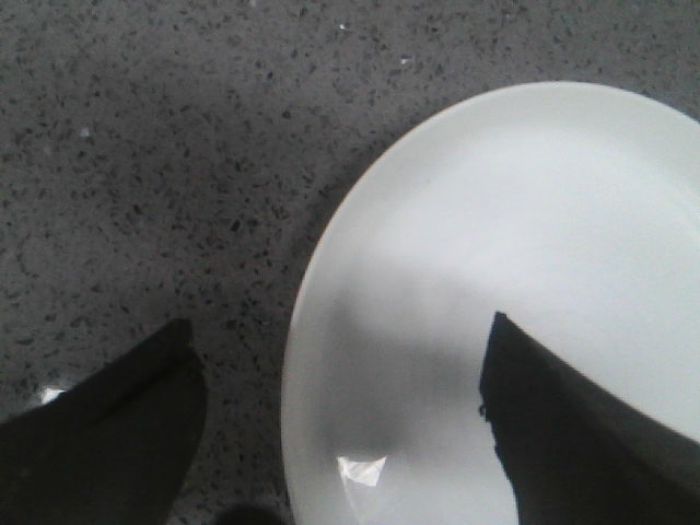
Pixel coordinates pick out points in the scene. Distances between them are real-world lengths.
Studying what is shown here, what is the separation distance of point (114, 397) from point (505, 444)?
7.2 centimetres

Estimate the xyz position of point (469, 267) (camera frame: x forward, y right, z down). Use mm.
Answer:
(175, 39, 10)

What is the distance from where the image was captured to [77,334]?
149 mm

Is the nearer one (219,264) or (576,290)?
(219,264)

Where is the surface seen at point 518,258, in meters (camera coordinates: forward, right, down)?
(0.180, 0.056, 0.007)

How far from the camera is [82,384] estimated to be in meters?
0.08

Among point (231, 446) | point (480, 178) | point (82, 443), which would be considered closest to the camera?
point (82, 443)

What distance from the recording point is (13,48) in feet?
0.51

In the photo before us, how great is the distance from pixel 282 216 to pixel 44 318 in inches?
2.80

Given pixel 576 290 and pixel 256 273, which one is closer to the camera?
pixel 256 273

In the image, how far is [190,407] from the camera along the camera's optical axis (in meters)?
0.10

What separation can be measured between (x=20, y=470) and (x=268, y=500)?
10.3 centimetres

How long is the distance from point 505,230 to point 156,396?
12.6 centimetres

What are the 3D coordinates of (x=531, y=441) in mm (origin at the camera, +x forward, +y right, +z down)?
(94, 31, 35)

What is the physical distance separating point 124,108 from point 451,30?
11.1 centimetres

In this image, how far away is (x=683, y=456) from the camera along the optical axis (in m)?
0.07

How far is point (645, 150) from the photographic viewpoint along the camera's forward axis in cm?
18.4

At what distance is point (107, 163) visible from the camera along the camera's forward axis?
6.18 inches

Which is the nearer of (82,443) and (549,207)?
(82,443)

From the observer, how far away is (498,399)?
0.11 m

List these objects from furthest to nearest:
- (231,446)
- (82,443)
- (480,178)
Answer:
(480,178) > (231,446) > (82,443)

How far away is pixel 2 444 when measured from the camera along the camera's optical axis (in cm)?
6.7

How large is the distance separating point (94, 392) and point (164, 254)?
0.258 feet
